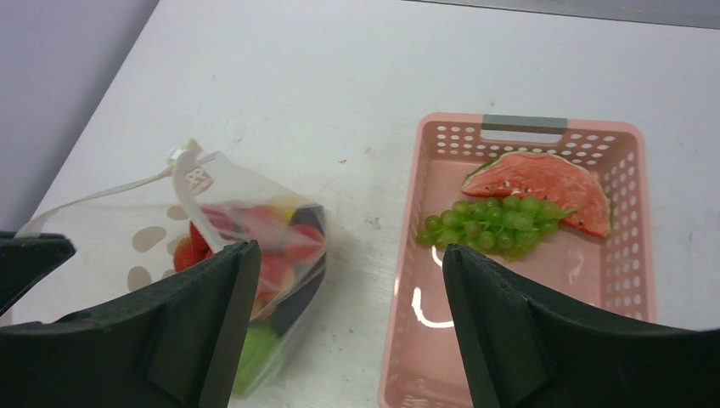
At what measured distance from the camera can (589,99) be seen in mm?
450

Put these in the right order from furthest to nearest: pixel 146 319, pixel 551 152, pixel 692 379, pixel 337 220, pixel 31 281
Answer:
pixel 337 220 → pixel 551 152 → pixel 31 281 → pixel 146 319 → pixel 692 379

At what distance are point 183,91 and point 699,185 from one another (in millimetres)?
694

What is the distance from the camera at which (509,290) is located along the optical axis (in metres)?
0.09

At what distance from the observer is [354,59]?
1.780 ft

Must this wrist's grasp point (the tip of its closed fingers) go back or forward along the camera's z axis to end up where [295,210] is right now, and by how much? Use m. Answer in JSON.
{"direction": "forward", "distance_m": 0.187}

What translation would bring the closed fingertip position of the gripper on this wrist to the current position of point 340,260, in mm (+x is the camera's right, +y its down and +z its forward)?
(-17, 50, 292)

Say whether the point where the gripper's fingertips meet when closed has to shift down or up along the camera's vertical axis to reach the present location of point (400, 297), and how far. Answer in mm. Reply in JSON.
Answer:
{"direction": "down", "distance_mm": 69}

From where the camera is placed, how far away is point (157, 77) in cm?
60.9

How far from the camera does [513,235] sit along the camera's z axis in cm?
37.6

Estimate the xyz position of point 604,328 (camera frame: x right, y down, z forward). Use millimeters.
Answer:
(41, 21, 61)

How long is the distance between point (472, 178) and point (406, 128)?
0.12 m

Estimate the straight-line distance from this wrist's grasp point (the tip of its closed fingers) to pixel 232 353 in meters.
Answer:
0.06

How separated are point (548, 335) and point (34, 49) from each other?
29.01 inches

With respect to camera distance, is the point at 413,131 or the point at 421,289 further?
the point at 413,131

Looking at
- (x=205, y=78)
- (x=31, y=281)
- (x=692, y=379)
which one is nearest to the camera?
(x=692, y=379)

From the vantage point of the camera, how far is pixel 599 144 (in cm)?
36.7

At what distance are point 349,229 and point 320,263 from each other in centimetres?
10.7

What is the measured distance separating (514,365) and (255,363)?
0.30 metres

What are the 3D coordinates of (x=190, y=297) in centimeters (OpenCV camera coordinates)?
(-4.1, 2.3, 9.0)

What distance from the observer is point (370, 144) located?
487mm

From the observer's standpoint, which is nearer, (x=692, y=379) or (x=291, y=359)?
(x=692, y=379)

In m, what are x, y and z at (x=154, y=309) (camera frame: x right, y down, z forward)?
(-0.043, 0.022, 0.077)

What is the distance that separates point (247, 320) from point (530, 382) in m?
0.10

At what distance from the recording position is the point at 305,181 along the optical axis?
0.49 metres

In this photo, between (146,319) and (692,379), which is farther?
(146,319)

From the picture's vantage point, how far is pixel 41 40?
1.775 ft
